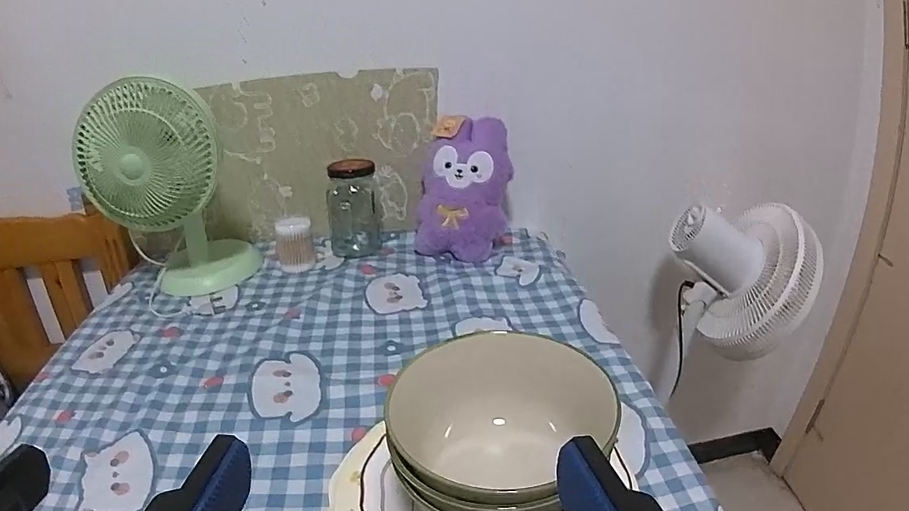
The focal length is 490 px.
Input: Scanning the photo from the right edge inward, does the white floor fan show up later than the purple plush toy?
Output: no
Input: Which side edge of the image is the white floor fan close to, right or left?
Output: right
